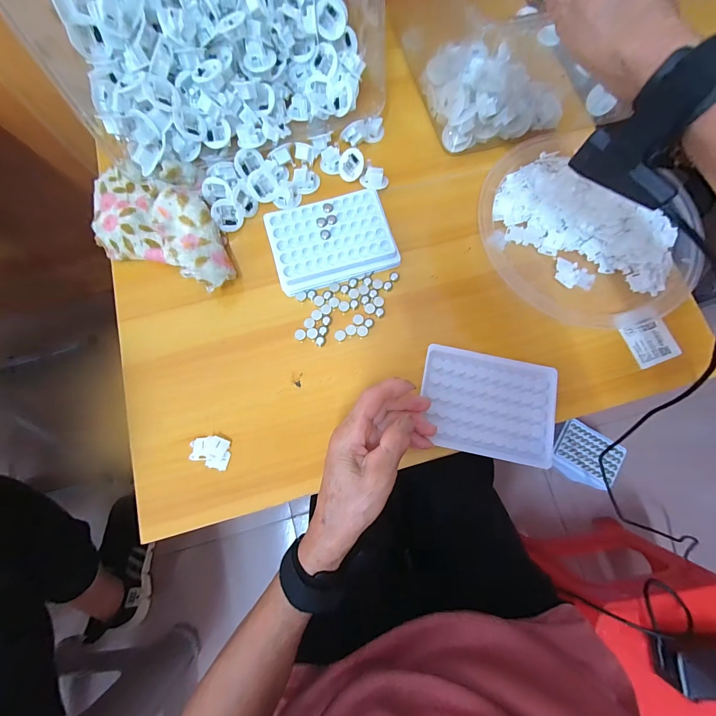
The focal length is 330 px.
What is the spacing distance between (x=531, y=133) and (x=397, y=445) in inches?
15.61

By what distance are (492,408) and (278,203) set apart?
317 mm

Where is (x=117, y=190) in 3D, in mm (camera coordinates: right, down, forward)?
(-264, -184, 363)

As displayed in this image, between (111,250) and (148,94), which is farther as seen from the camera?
(111,250)

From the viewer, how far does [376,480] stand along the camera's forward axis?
0.25 m

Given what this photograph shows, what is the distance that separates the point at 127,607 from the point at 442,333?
762 mm

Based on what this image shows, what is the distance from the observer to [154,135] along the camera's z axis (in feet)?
1.07

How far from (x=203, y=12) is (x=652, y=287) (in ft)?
1.71

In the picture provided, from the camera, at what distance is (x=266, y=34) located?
331mm

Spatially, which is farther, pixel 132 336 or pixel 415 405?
pixel 132 336

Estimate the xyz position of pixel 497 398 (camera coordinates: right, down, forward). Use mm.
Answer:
(140, 41, 329)

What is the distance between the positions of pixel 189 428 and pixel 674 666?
64.7cm

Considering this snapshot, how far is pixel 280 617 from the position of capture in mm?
260

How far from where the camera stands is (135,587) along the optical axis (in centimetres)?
63.7

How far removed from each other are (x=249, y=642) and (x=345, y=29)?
0.57 meters

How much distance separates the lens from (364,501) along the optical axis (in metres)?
0.24

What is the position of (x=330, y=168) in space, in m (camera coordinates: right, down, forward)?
(-0.031, -0.218, 0.380)

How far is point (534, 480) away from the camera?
2.488ft

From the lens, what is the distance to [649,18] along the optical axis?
18.2 centimetres

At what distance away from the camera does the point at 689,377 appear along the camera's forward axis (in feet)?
1.10
